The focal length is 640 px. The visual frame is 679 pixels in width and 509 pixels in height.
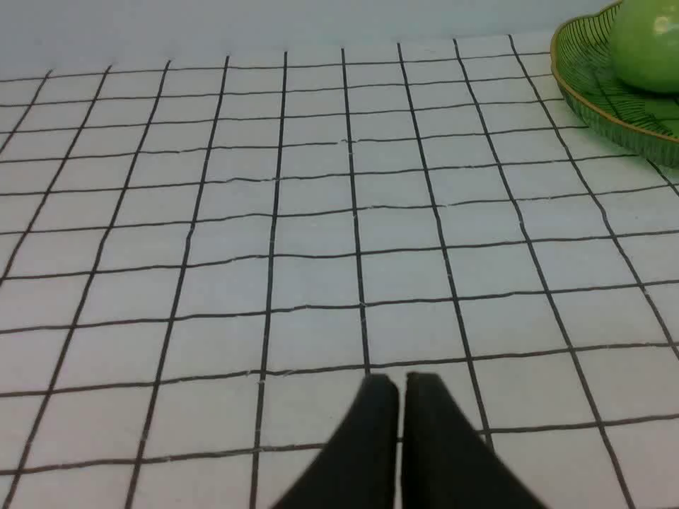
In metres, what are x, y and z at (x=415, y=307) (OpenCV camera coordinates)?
(0.040, 0.028, 0.333)

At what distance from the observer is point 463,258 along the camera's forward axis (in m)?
0.359

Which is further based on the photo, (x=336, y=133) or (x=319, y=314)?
(x=336, y=133)

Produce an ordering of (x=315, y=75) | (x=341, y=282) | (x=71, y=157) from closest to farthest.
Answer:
(x=341, y=282) < (x=71, y=157) < (x=315, y=75)

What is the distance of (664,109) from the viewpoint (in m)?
0.455

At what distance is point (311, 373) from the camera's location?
306 mm

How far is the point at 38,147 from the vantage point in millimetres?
478

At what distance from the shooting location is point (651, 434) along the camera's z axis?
26.6 centimetres

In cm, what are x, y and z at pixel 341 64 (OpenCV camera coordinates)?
(0.2, -16.3, 55.2)

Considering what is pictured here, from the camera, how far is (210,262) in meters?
0.370

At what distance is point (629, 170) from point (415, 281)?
6.98 inches

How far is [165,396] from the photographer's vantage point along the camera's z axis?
0.992ft

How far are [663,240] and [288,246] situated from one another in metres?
0.217

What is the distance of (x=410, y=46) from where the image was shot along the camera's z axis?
571 millimetres

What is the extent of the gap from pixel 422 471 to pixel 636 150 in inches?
15.06

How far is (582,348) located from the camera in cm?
30.4

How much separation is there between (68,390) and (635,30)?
1.386 ft

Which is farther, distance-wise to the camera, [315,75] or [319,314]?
[315,75]

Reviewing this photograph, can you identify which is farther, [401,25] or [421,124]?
[401,25]

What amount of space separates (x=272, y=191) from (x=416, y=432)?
33.7cm

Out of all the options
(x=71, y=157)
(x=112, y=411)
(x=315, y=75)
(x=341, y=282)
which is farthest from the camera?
(x=315, y=75)

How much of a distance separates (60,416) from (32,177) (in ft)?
0.695

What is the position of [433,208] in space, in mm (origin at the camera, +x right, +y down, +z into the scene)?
(59, -29, 396)
